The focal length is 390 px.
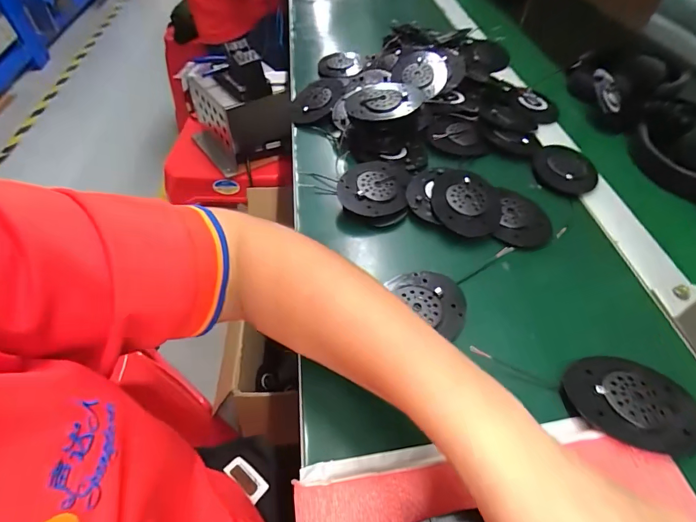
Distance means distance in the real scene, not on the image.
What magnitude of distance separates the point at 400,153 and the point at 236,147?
1.689ft

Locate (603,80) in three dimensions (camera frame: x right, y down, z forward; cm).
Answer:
(33.5, -23.7, 51.3)

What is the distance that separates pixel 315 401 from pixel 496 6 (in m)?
1.140

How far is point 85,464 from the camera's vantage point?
0.169 metres

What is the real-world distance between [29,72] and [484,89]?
8.310ft

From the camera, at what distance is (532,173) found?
1.409 ft

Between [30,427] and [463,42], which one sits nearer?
[30,427]

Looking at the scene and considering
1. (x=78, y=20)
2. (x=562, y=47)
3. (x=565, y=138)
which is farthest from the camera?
(x=78, y=20)

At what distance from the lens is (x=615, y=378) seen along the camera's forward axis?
27.7 cm

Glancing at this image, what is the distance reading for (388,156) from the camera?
438mm

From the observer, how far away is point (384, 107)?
1.412ft

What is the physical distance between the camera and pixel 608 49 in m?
0.596

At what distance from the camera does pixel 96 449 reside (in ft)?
0.572

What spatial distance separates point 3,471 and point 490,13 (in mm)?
1249

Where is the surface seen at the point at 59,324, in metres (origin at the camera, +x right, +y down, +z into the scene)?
(-0.132, 0.029, 0.179)

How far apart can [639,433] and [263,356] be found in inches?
31.21

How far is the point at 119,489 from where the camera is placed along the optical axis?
0.184m

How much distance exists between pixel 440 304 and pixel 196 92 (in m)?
0.757

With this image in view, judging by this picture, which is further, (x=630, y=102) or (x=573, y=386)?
(x=630, y=102)

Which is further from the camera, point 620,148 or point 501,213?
point 620,148

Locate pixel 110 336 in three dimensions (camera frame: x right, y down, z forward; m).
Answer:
(-0.122, 0.039, 0.202)

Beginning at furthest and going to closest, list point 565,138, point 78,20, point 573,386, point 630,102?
point 78,20
point 630,102
point 565,138
point 573,386

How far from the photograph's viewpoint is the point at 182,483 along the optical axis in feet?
0.803
